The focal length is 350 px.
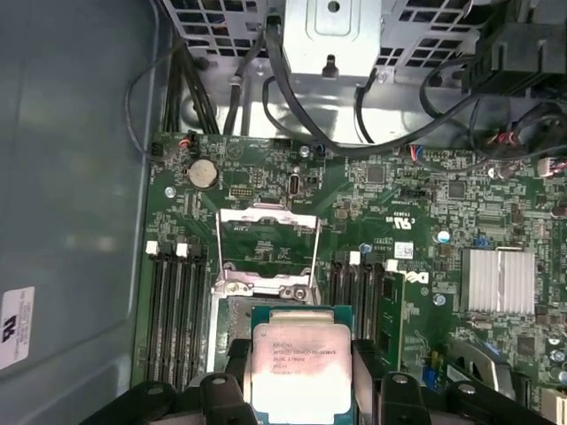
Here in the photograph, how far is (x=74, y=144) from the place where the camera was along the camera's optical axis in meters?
0.163

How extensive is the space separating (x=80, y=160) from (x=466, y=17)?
225mm

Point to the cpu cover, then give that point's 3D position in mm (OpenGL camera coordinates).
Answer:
(263, 211), at (-12, 4, -246)

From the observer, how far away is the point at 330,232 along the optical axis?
24.8cm

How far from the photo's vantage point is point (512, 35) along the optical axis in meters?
0.178

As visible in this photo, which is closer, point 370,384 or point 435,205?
point 370,384

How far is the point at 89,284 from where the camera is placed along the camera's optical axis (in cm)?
18.9

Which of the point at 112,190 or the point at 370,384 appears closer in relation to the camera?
the point at 370,384

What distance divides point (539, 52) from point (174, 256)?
24.0 centimetres

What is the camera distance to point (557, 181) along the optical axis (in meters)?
0.248

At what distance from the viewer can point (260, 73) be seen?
10.60 inches

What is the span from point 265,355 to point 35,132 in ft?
0.425

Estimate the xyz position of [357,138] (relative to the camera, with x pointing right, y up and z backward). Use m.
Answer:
(0.057, 0.059, -0.265)

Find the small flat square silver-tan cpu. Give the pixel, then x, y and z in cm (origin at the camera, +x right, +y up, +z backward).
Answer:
(299, 363), at (0.8, -6.4, -15.2)

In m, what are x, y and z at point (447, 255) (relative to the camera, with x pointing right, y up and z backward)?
(0.115, -0.027, -0.242)

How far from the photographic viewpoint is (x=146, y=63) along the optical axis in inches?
9.50

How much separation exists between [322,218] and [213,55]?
148 millimetres

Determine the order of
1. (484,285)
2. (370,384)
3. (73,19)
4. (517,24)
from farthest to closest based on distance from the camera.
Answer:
(484,285)
(517,24)
(73,19)
(370,384)

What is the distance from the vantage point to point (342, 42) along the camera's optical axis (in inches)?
6.83
